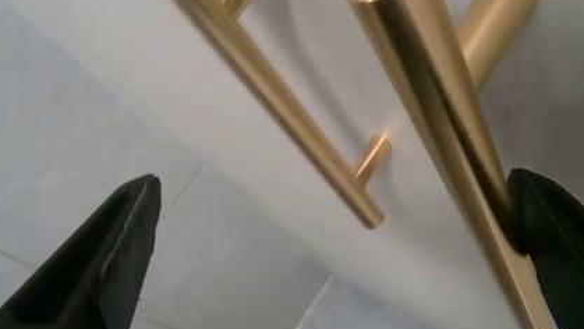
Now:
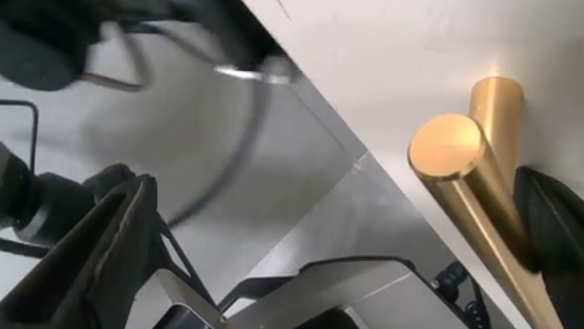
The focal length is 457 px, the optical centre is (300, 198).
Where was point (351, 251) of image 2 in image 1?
out of view
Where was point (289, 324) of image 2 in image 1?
out of view
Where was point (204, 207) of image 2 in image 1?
out of view
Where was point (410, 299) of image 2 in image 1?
out of view
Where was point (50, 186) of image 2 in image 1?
out of view
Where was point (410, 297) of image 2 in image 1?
out of view
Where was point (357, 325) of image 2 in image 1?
out of view
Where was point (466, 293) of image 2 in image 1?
out of view
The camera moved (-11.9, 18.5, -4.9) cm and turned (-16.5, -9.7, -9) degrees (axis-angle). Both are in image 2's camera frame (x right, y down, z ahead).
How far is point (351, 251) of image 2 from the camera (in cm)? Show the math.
In image 1: out of view, so can't triangulate
Depth by eye ≈ 90.7 cm
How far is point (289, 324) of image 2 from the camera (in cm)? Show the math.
In image 1: out of view, so can't triangulate
Depth by eye ≈ 75.5 cm
